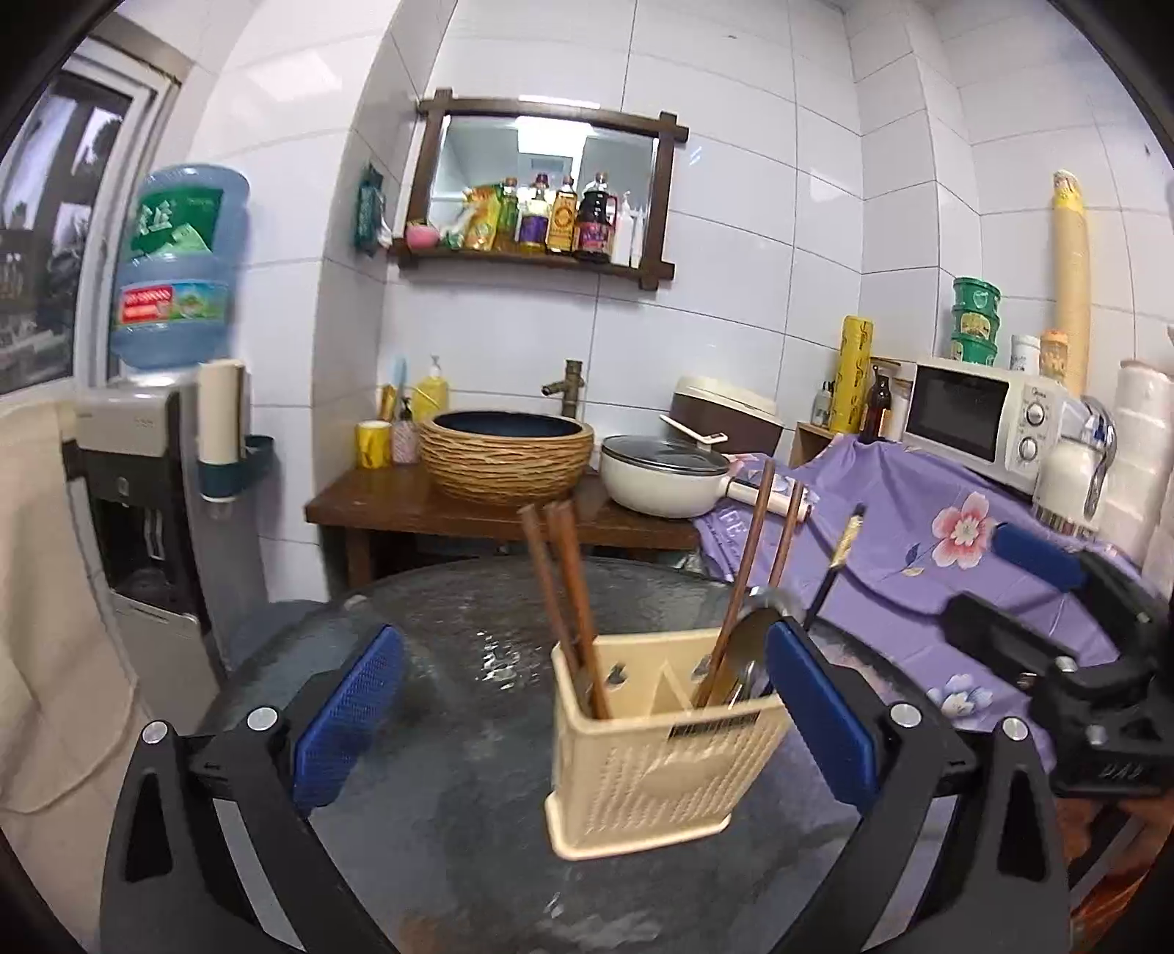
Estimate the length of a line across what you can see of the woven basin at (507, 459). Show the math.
Actual span ≈ 34.5 cm
Edge pixels: (420, 452), (586, 463)
Span in pixels = √((586 − 420)² + (463 − 452)²) = 166 px
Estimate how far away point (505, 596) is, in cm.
58.1
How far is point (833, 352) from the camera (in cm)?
128.8
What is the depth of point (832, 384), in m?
1.254
